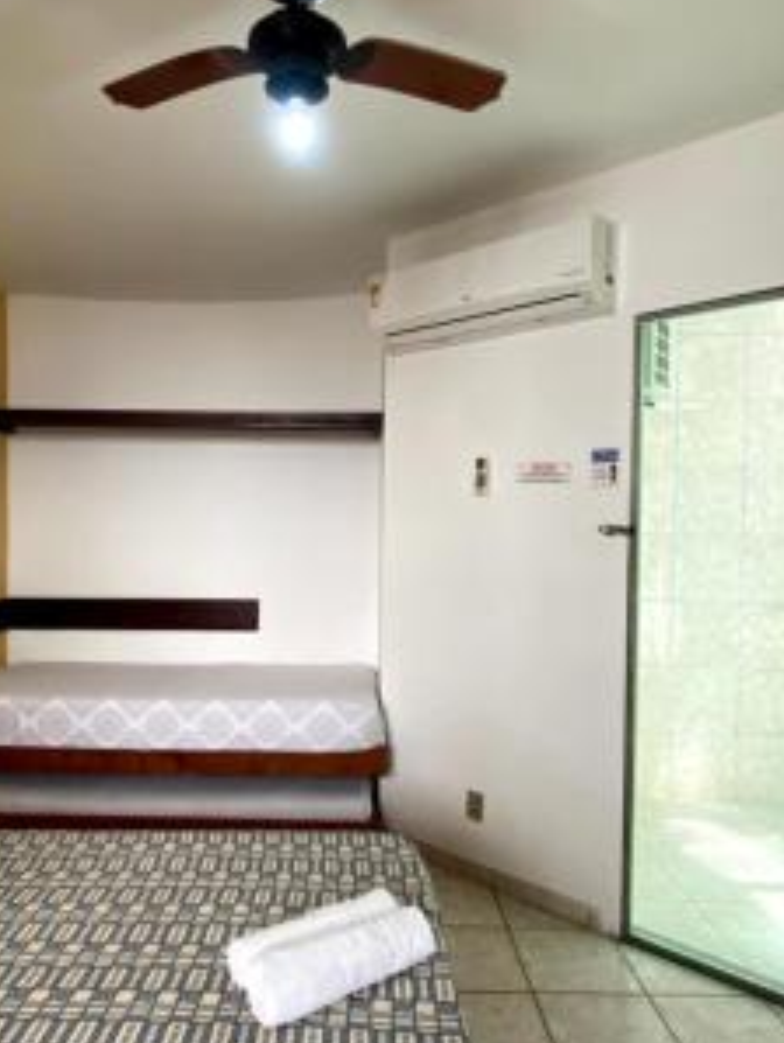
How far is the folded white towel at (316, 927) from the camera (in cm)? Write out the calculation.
Opposite edges: (226, 968), (384, 888)
True span ≈ 34.5 cm
Span in the image = √((384 − 226)² + (968 − 888)²) = 177 px
Focal length ≈ 780 px
Depth = focal length × true span / span in the image = 780 × 34.5 / 177 = 152.0 cm
